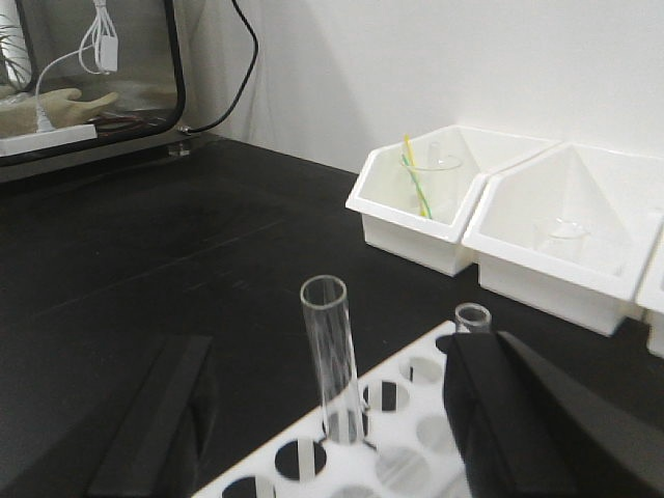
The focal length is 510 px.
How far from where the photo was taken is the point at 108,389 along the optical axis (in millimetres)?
425

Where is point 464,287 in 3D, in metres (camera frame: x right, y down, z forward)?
(0.145, 0.061, 0.576)

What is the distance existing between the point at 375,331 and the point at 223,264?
22.5 centimetres

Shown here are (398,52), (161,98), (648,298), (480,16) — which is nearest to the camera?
(648,298)

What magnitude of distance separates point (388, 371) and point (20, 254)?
1.846ft

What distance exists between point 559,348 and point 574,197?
0.254 meters

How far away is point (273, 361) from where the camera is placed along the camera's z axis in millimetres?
458

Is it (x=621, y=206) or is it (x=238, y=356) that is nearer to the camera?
(x=238, y=356)

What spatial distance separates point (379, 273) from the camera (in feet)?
1.993

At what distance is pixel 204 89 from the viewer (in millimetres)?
1170

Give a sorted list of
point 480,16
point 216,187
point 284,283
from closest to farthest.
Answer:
point 284,283 → point 480,16 → point 216,187

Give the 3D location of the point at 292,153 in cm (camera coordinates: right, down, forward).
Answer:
(-8.4, -16.5, 105.1)

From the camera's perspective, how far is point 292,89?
98.8 centimetres

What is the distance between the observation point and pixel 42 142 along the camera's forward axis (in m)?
0.892

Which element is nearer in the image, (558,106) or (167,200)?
(558,106)

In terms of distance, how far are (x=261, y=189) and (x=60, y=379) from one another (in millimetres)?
496

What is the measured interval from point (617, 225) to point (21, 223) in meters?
0.807

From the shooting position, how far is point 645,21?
570mm

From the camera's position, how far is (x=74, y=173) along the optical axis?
2.972 feet

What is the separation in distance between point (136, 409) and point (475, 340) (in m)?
0.067

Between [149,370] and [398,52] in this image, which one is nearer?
[149,370]

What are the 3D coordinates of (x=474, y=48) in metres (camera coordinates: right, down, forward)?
(0.194, -0.256, 0.716)

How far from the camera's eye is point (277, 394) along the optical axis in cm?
41.9
